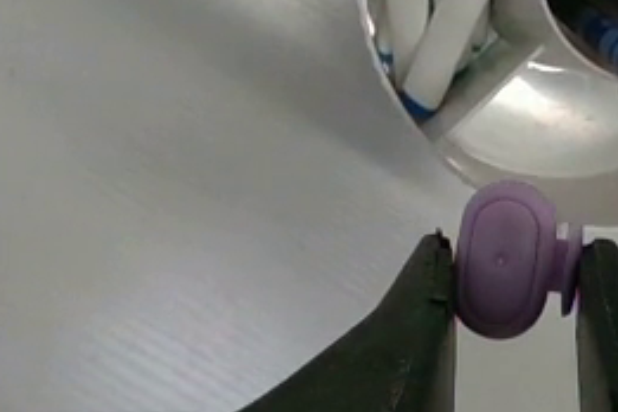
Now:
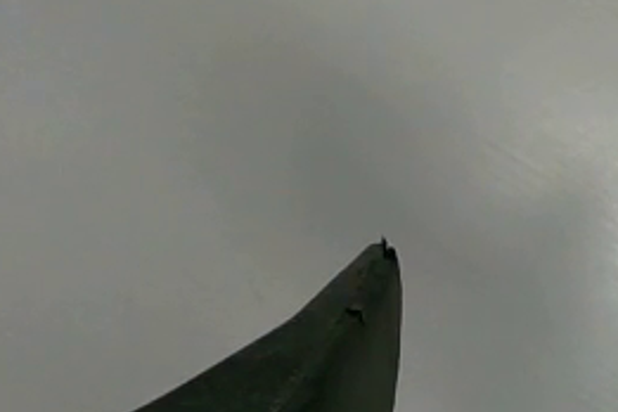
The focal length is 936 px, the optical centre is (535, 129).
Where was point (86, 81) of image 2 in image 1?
out of view
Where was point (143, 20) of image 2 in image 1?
out of view
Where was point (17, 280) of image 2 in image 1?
out of view
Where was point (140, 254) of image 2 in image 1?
out of view
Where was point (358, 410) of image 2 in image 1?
on the gripper
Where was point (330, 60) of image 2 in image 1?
out of view
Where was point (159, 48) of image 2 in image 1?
out of view
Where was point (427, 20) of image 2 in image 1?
out of view
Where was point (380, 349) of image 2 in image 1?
on the gripper
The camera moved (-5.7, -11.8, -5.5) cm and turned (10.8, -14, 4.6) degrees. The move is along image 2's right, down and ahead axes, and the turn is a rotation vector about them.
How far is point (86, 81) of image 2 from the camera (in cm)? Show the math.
Same point in image 1: out of view, so can't triangulate
Depth by eye ≈ 41.7 cm
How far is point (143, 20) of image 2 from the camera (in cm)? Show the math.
Same point in image 1: out of view, so can't triangulate
Depth by eye ≈ 41.9 cm
